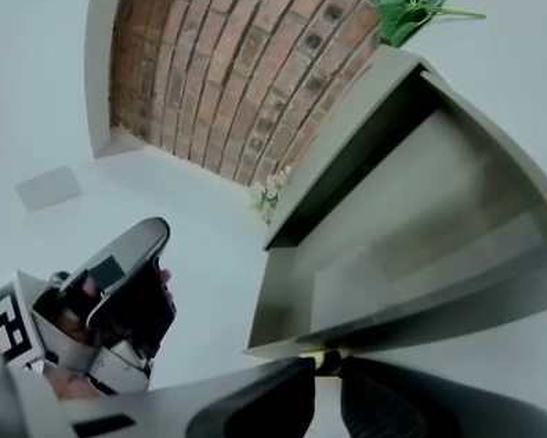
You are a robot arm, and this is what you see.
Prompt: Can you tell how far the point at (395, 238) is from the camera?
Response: About 11.6cm.

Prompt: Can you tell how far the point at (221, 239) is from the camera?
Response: About 67.8cm.

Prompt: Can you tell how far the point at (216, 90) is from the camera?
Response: About 55.8cm.

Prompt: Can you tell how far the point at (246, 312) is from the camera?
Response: About 65.7cm.

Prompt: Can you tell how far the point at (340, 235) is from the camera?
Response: About 16.7cm.

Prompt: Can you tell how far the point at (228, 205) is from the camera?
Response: About 73.3cm.

